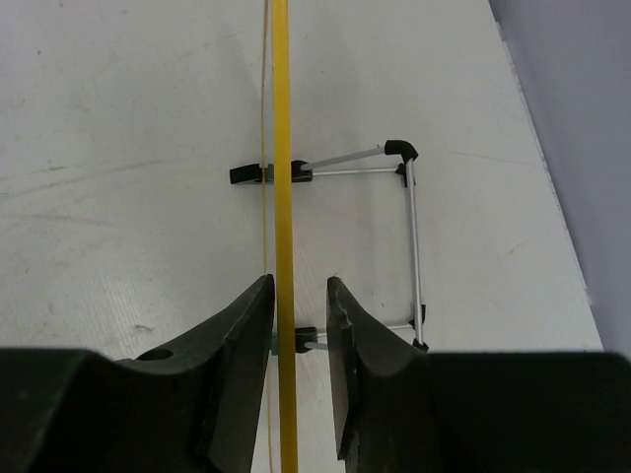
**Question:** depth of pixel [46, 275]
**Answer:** About 327 mm

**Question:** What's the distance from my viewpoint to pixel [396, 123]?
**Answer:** About 381 mm

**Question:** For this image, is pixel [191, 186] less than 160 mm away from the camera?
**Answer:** No

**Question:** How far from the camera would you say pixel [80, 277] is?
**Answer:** About 331 mm

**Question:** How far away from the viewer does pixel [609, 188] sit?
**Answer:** About 352 mm

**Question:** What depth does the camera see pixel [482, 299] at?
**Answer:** About 387 mm

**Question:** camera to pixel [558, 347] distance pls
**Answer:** About 398 mm

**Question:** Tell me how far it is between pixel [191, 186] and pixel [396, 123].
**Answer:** About 206 mm

